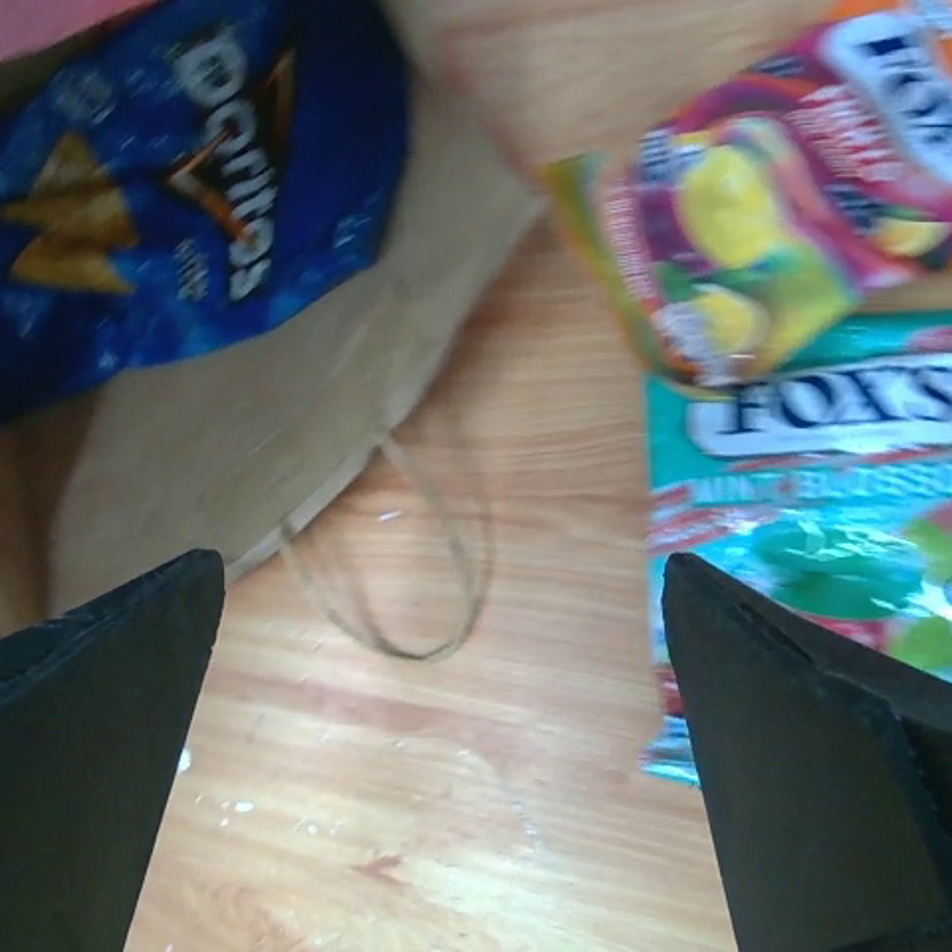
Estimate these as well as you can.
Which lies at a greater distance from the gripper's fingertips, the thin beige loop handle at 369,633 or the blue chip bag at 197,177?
The blue chip bag.
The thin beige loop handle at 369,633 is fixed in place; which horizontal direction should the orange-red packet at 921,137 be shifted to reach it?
Left.
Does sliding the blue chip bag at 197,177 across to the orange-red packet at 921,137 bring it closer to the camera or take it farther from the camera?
Closer.
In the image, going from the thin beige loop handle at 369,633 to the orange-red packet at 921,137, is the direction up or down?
Up.
